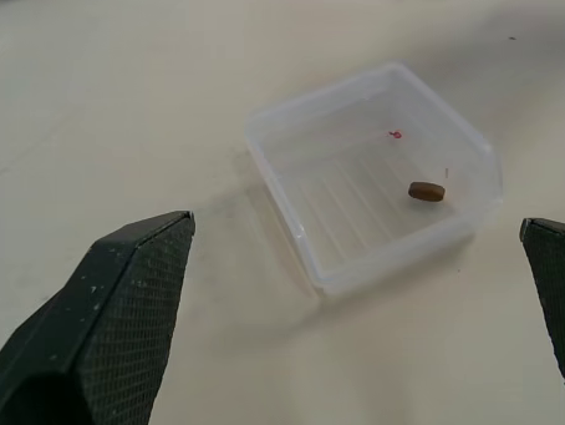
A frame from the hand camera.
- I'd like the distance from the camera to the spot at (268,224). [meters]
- It's roughly 0.270 meters from the lens.
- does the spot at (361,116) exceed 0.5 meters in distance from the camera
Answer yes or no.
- No.
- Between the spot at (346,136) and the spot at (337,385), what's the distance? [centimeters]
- ~16.0 centimeters
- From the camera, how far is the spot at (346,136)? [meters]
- It's roughly 0.305 meters from the lens.
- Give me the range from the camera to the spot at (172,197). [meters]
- 0.302 meters or so.
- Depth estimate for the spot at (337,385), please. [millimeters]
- Depth: 199 millimeters.
